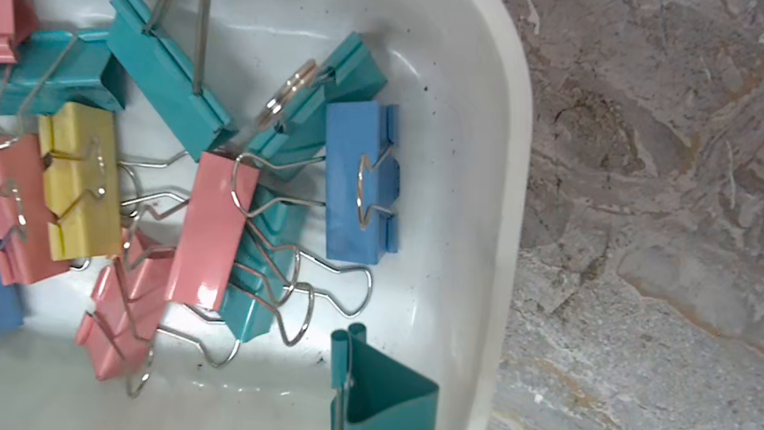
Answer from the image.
Let's figure out how wide the yellow clip seen at (79, 142) is. In inches, please. Return JSON. -> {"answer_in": 1.0}
Find the depth of the yellow clip seen at (79, 142). In inches, please. Return JSON. -> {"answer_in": 7.4}
